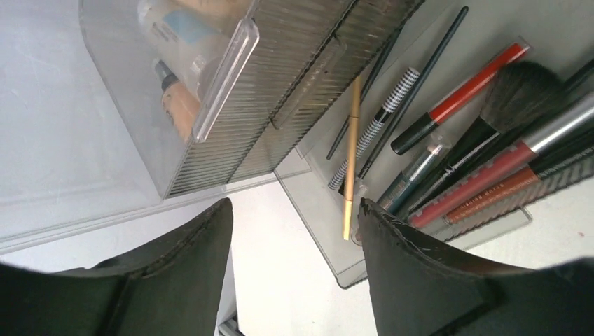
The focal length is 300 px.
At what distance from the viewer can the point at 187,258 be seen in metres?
0.09

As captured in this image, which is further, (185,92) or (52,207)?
(52,207)

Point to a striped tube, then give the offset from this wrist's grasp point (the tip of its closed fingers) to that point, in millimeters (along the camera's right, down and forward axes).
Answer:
(382, 119), offset (69, -58, 94)

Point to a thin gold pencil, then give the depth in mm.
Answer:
[352, 155], 264 mm

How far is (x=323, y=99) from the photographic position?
0.21 metres

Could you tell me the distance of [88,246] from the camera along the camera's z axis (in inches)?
15.79

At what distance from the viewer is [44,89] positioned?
349 mm

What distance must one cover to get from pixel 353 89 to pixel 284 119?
87mm

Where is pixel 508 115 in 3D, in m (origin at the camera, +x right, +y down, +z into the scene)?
(0.123, -0.031, 0.175)

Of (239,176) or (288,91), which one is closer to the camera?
(288,91)

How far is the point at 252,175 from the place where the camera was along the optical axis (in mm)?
266

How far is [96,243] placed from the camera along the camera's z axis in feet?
1.33

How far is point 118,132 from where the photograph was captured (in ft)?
1.34

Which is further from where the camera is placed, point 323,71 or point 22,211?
point 22,211

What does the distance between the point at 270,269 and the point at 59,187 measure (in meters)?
0.29

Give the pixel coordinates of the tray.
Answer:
[315, 232]

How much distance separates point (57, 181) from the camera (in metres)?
0.37

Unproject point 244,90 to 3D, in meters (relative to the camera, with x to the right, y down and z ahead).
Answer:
(-0.027, -0.039, 0.151)

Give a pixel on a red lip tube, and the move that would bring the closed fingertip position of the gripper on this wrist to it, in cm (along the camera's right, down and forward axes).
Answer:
(468, 89), offset (11.1, -6.9, 4.3)

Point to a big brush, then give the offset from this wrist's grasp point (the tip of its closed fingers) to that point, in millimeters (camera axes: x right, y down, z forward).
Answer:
[521,94], offset (127, -60, 19)

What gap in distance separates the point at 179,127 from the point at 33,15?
0.973 ft

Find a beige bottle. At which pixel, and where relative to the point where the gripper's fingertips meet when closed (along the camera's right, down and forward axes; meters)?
[175,101], offset (-0.081, -0.063, 0.053)

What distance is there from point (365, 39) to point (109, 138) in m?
0.38
